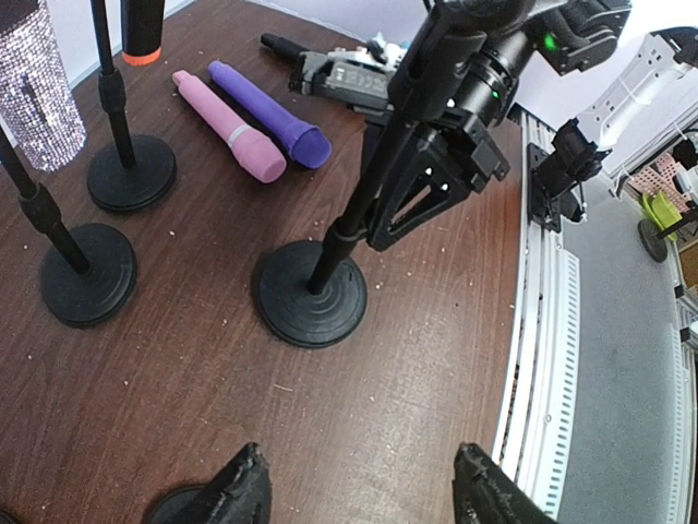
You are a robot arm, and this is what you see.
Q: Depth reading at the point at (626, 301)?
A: 54.7 cm
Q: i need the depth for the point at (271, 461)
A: 29.5 cm
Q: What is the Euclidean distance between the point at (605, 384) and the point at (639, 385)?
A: 10.7 cm
